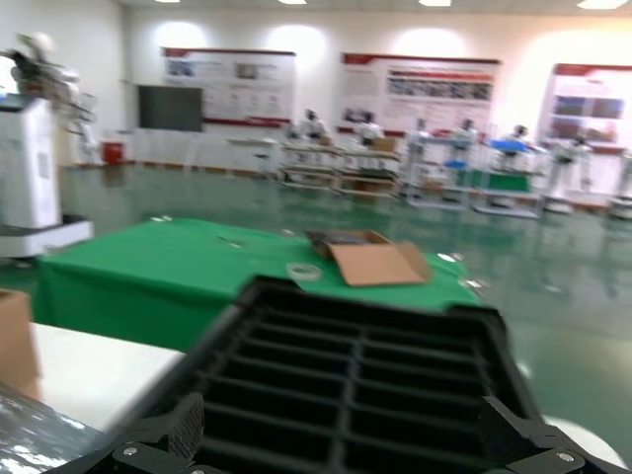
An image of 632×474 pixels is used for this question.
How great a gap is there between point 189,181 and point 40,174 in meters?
4.123

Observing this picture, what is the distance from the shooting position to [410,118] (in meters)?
6.542

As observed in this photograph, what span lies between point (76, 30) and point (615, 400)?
26.484 feet

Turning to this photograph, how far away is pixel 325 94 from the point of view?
673.6 cm

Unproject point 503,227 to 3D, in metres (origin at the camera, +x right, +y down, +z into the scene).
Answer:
(2.630, -0.169, 5.477)

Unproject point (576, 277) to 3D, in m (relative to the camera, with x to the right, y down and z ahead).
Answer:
(2.571, 0.384, 3.817)

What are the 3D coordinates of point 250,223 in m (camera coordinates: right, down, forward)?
(-0.794, -0.186, 4.551)

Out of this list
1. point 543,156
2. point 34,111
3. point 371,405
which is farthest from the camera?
point 543,156

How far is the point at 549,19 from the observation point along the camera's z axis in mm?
5778

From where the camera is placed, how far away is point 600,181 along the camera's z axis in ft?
19.610

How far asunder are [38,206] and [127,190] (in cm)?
316.0

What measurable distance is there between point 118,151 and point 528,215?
24.086 feet

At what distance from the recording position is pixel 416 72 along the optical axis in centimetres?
636.4

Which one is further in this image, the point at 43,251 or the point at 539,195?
the point at 539,195

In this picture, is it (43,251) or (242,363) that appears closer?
(242,363)

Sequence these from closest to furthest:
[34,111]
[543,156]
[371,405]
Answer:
[371,405], [34,111], [543,156]

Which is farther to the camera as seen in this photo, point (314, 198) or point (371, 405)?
point (314, 198)

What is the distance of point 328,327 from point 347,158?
631.7 cm

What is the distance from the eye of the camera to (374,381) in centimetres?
41.5

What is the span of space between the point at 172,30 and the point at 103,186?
3.267m

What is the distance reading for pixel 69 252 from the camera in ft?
3.659

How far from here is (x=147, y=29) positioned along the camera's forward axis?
6.982 m

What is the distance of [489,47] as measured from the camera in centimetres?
603.9
